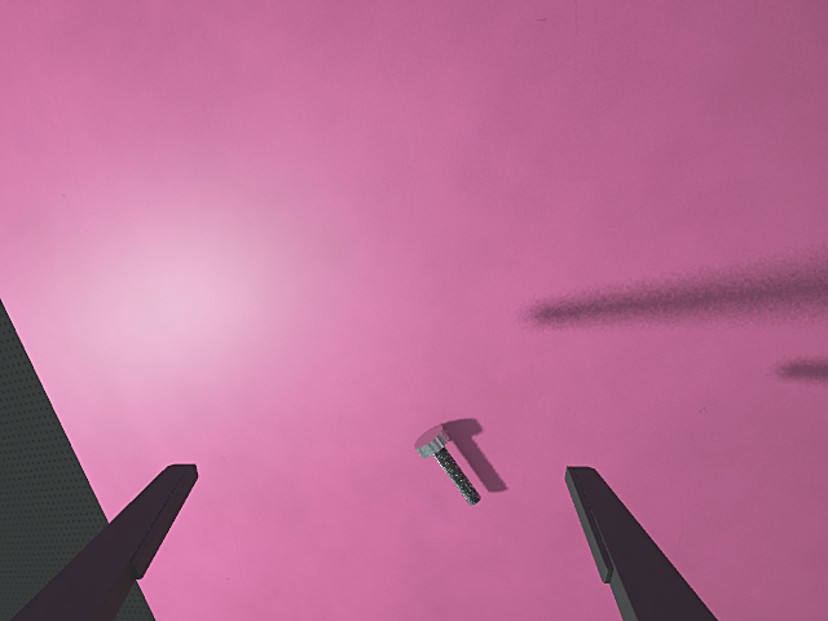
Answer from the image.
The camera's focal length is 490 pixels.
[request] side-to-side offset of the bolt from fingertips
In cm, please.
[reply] Maybe 1.8 cm to the right.
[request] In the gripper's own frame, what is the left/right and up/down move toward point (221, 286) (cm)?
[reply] Move 7.4 cm to the left and 2.0 cm up.
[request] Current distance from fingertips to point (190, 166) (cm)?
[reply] It's 14.3 cm.
